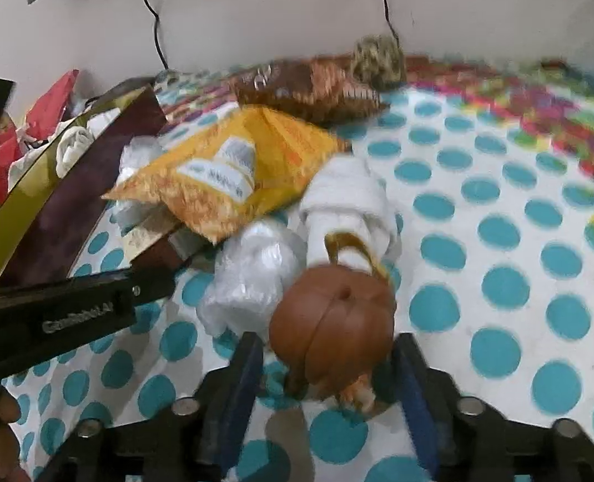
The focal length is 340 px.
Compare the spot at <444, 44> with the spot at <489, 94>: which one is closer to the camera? the spot at <489, 94>
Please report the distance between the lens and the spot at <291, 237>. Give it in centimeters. approximately 16.8 cm
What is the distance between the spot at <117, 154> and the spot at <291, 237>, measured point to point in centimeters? approximately 24.3 cm
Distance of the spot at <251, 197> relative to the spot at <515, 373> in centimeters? approximately 14.8 cm
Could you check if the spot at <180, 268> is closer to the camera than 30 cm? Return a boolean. true
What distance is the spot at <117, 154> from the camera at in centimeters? approximately 30.5 cm
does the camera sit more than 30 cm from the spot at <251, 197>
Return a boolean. false
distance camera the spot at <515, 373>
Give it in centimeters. approximately 11.0 cm
